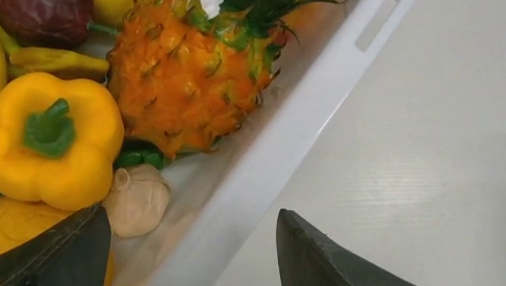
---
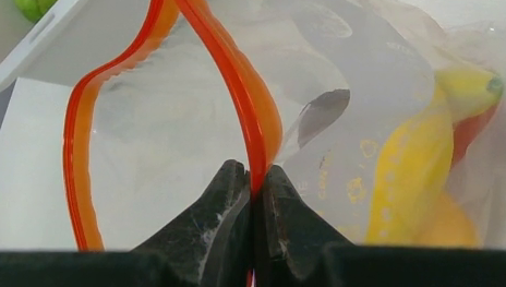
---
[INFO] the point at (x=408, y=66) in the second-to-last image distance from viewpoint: 41.1 centimetres
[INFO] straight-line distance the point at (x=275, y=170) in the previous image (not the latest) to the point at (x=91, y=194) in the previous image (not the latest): 9.9 centimetres
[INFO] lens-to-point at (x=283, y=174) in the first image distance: 20.3 centimetres
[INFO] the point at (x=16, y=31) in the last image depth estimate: 53.3 centimetres
